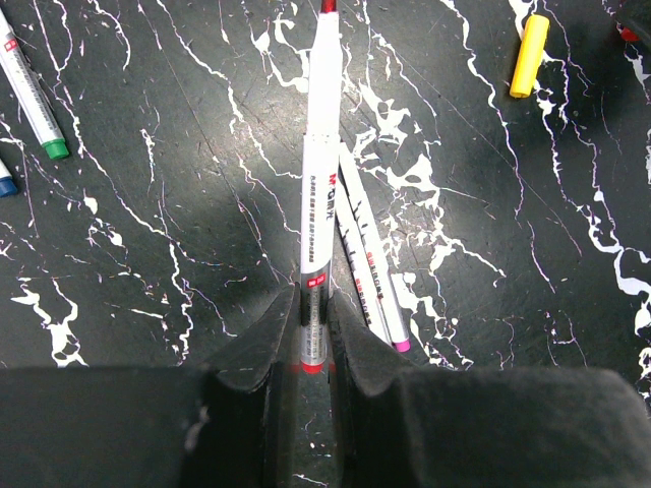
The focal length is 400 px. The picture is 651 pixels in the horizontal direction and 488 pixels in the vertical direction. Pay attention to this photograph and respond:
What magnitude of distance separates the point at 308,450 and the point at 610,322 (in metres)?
0.222

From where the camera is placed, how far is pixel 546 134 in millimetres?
241

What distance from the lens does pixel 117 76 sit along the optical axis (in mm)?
201

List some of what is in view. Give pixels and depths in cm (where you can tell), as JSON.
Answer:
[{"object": "green-ended pen", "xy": [38, 99], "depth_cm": 19.0}, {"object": "blue-ended pen", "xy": [5, 183]}, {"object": "yellow cap", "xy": [529, 56], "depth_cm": 22.2}]

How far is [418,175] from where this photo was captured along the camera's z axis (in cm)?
23.3

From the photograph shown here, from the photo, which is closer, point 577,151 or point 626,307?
point 577,151

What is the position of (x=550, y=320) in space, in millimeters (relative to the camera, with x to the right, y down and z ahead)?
(155, 49, 264)

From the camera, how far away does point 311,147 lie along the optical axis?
106mm

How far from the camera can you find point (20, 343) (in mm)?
216

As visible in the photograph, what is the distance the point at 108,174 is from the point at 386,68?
0.525 ft

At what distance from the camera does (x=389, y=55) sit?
219mm

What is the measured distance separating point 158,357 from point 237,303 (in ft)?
0.181

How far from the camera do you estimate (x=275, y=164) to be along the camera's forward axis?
0.722 feet

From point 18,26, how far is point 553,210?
31.1 centimetres

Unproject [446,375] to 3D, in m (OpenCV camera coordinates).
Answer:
(0.011, 0.011, 0.034)

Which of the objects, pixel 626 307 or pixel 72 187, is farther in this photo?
pixel 626 307

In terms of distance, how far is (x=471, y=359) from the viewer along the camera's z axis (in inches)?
10.21

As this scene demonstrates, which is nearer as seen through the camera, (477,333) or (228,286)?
(228,286)
